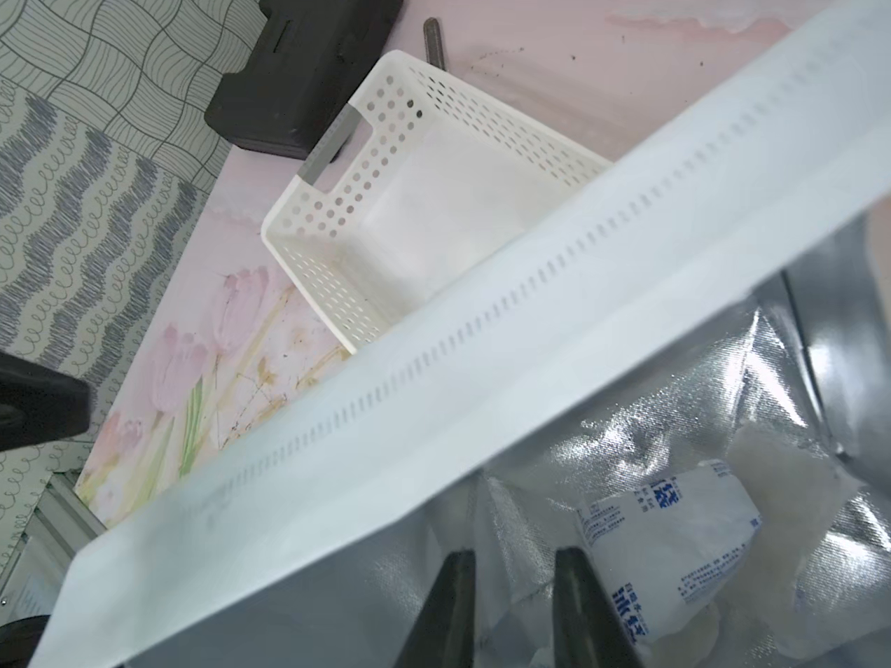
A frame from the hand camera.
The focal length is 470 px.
Is the white perforated basket @ <424, 209> leftward or rightward of the gripper? Answer: Left.
Estimate the left/right move needed to align the gripper with the ice pack @ <668, 551>. Answer: Right: 84 millimeters.
how far do the fingers have to go forward to get to the ice pack @ <668, 551> Answer: 108 millimeters.
